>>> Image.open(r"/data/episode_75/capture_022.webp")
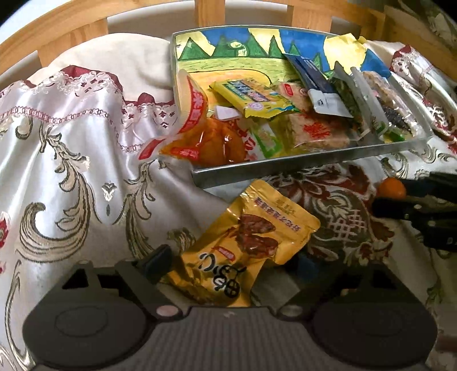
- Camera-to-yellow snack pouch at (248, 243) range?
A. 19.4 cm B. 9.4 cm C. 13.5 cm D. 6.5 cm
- C.
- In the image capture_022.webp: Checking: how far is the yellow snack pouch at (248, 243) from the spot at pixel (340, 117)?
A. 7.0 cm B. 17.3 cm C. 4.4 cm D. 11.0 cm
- B.
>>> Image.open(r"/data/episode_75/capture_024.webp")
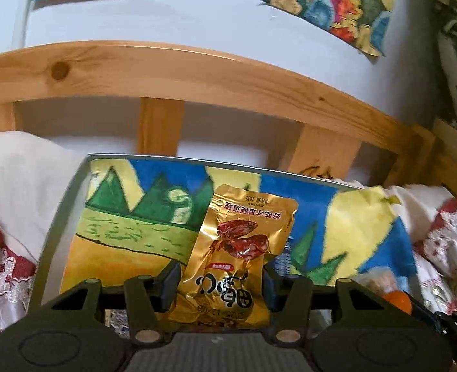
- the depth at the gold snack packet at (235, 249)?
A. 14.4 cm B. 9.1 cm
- A.
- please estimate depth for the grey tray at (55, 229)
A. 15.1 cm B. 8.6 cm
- A.
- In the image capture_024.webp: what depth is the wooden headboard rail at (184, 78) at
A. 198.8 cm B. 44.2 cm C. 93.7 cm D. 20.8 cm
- D.
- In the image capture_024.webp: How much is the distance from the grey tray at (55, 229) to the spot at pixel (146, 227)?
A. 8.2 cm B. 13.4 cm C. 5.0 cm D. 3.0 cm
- A.
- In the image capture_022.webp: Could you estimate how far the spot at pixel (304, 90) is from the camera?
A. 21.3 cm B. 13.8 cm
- A.
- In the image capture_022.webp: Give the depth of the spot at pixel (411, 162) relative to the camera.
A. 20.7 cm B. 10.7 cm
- A.
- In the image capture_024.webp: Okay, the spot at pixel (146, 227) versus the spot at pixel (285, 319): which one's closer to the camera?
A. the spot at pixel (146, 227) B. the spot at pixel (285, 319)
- B.
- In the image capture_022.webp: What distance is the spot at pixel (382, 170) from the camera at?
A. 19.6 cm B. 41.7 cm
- A.
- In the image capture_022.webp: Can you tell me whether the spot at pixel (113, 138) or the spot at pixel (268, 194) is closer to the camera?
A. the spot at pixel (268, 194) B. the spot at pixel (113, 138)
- A.
